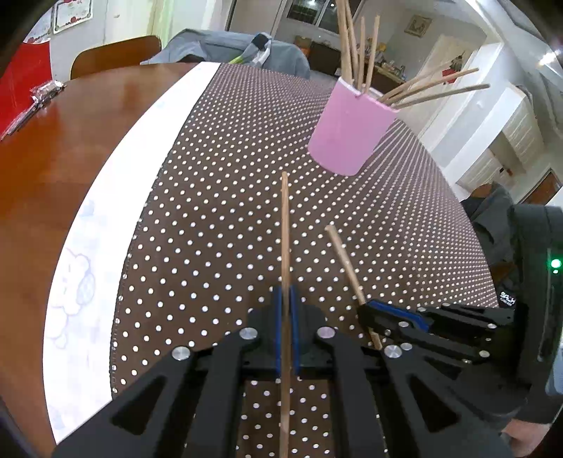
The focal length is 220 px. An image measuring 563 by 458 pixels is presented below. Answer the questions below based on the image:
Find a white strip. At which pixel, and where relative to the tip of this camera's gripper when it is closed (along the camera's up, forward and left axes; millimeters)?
[116,197], offset (69, 19, 149)

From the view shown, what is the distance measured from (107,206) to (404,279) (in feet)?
0.968

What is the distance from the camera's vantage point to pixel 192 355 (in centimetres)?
6.4

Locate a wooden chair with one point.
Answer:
[112, 56]

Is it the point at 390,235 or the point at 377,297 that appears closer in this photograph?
the point at 377,297

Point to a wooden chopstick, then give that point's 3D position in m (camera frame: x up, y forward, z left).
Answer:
(285, 232), at (0.003, 0.167, -0.001)

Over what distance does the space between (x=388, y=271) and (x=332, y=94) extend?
0.660 feet

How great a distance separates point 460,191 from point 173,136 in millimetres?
3350

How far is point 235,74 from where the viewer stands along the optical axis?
0.366 m

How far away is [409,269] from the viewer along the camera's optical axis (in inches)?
8.14

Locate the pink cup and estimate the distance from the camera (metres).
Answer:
[350,130], 0.204 metres

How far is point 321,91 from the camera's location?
0.433 metres

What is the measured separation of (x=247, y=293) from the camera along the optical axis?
0.147 meters

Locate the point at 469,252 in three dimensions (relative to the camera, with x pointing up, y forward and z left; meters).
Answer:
(-0.029, 0.279, -0.332)

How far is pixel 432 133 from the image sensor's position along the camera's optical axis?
212.8 cm

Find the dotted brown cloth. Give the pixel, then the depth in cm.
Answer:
[218, 197], 18.2 cm

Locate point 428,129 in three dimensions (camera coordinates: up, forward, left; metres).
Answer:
(1.448, 2.194, -1.974)

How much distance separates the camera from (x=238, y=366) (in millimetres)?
62

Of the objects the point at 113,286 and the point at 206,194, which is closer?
the point at 113,286

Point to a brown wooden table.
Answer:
(59, 148)

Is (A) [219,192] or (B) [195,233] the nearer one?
(B) [195,233]

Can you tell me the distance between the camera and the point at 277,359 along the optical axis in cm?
7.0

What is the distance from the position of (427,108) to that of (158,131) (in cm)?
360.0
